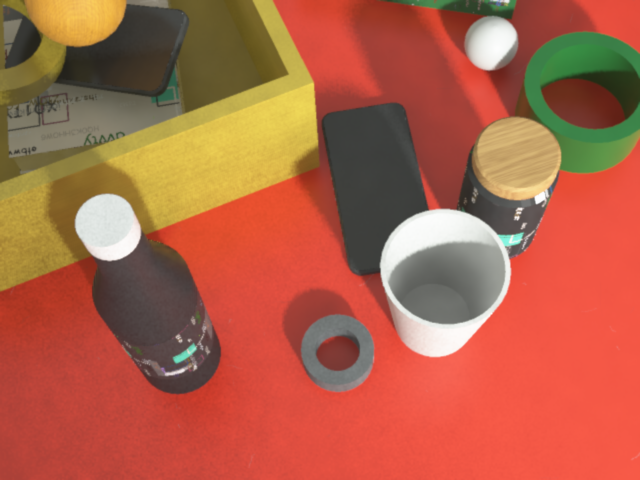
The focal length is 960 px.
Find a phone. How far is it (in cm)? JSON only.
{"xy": [372, 178], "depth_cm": 74.2}
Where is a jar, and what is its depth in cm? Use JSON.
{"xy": [511, 179], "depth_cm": 61.7}
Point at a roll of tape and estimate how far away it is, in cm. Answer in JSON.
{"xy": [599, 69], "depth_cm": 76.2}
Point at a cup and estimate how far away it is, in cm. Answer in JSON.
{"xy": [443, 279], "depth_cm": 70.2}
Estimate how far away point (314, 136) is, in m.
0.712
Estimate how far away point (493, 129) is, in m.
0.632
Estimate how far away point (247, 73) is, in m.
0.791
